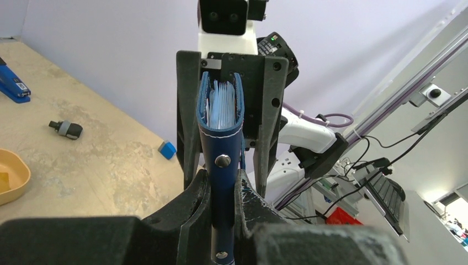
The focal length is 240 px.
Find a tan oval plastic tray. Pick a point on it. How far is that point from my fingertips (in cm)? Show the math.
Where the fingertips would meet: pixel (225, 175), depth ~ 14.8 cm
Tan oval plastic tray: pixel (14, 165), depth ~ 44.4 cm
Ahead = object depth - fingertip depth = 44.4 - 14.8 = 29.6 cm
Right of the fingertips ~ -41.5 cm
Down from the fingertips ~ 3.4 cm
Total distance = sqrt(ahead**2 + right**2 + down**2) = sqrt(29.6**2 + (-41.5)**2 + 3.4**2) = 51.1 cm
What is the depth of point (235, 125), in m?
0.098
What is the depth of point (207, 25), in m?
0.222
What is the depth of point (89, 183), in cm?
53.5
